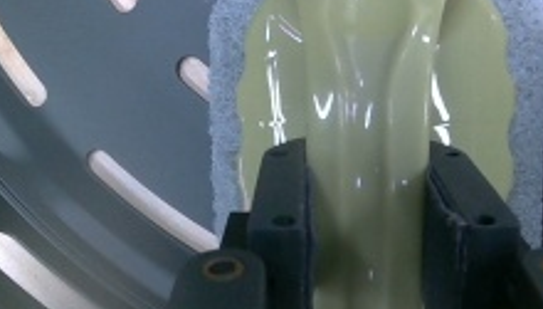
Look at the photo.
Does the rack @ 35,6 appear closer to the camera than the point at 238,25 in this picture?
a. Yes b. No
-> b.
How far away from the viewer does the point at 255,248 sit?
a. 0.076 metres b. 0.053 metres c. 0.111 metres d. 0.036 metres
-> a.
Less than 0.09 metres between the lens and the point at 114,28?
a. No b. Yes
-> a.
